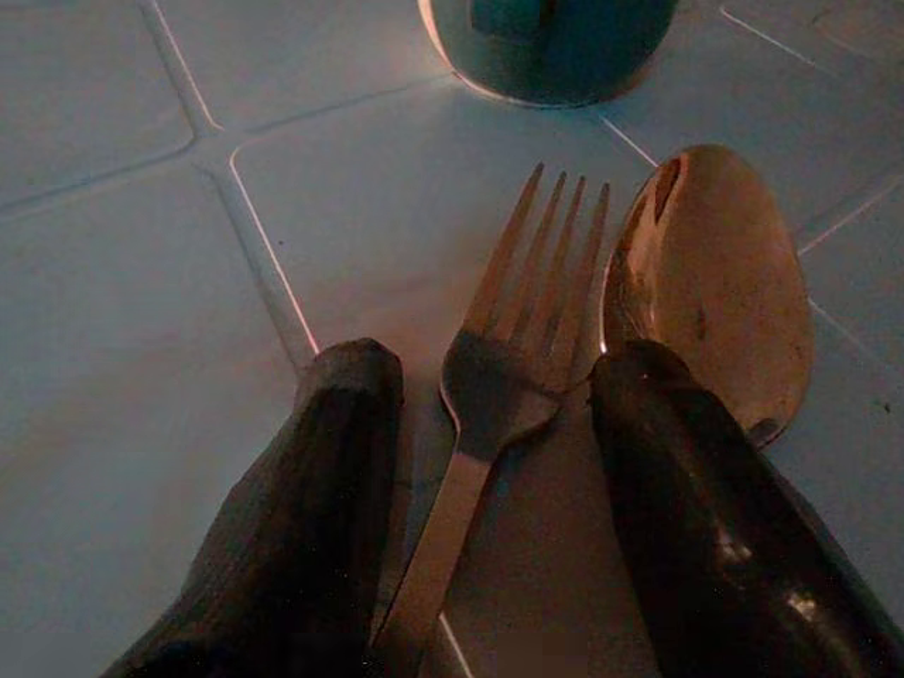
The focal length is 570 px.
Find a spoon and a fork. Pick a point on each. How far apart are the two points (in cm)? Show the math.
Spoon: pixel (715, 288), depth: about 11.3 cm
Fork: pixel (488, 389), depth: about 10.3 cm
Difference in the image plane: about 5.0 cm
Depth difference = 11.3 - 10.3 = 1.0 cm
Straight-line distance = sqrt(difference in the image plane^2 + depth difference^2) = sqrt(5.0^2 + 1.0^2) = 5.1 cm
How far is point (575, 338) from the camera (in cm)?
11.3
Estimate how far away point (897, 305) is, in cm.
12.7
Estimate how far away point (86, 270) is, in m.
0.119
